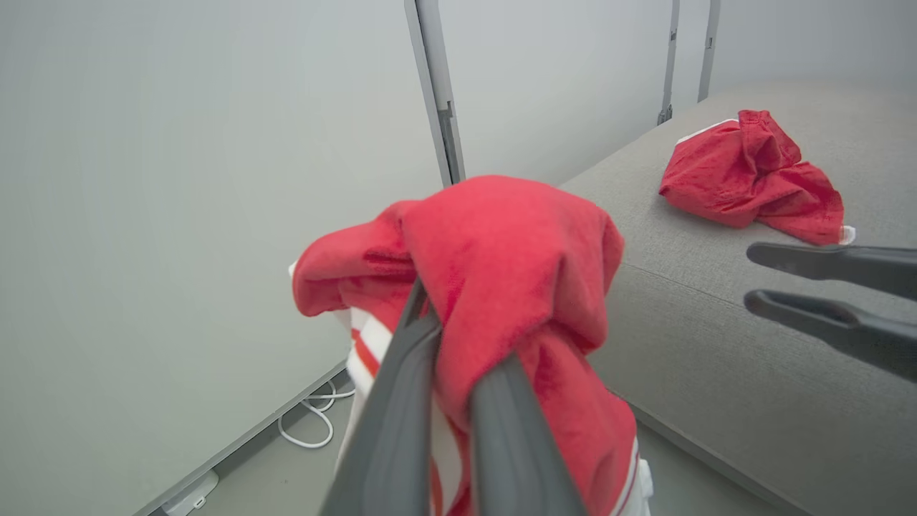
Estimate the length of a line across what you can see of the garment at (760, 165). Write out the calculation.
Physical size ≈ 12.4 cm
Opposite edges: (749, 223), (771, 117)
Size in pixels = √((771 − 749)² + (223 − 117)²) = 108 px
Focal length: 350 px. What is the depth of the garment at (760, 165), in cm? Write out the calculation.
Depth = focal length × physical size ÷ size in pixels = 350 × 12.4 ÷ 108 = 40.2 cm
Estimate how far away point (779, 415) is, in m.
0.348
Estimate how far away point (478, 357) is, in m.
0.070
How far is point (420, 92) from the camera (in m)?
0.708
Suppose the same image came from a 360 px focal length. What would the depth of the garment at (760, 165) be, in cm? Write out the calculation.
Depth = focal length × physical size ÷ size in pixels = 360 × 12.4 ÷ 108 = 41.3 cm
